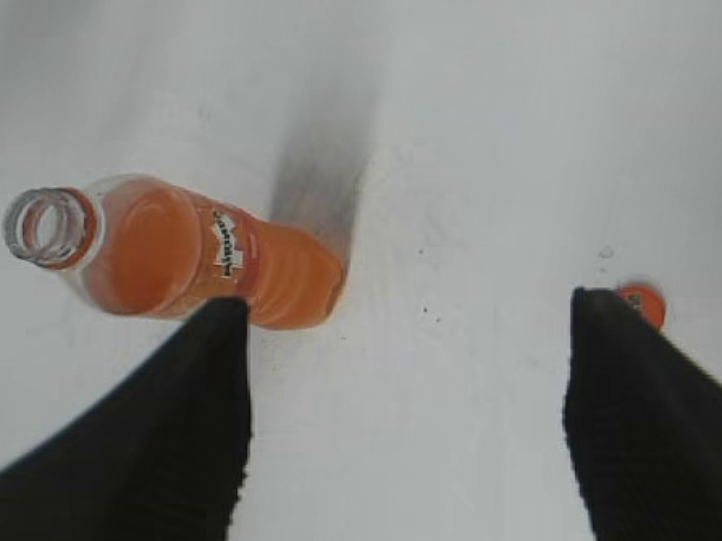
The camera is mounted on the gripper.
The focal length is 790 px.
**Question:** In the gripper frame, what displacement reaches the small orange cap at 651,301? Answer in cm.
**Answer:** In the tool frame, the offset from the fingertips to the small orange cap at 651,301 is 14 cm right, 16 cm down and 27 cm forward.

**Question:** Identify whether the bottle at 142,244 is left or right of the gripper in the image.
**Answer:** Compared with the jaws, the bottle at 142,244 is off to the left.

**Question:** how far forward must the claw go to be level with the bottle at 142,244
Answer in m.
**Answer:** For the fingertips to be even with the bottle at 142,244, the arm must advance 0.18 m.

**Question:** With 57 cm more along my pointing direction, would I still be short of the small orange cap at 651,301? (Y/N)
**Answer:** N

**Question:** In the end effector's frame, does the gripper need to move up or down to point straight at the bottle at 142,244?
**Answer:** To aim directly at the bottle at 142,244, the end effector must shift, in its own frame, down.

